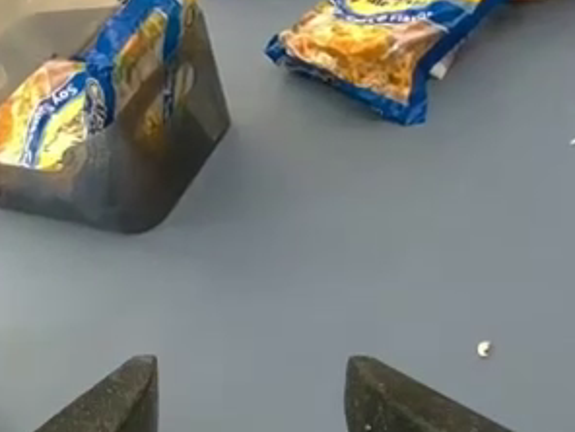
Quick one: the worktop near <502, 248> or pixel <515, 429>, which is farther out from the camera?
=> the worktop near <502, 248>
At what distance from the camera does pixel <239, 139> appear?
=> 43.0 centimeters
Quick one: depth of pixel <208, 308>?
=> 33.5 centimeters
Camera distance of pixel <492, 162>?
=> 35.3 centimeters
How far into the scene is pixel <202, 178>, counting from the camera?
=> 41.2 centimeters
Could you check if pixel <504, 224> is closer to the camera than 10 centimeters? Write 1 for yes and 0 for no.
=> 0
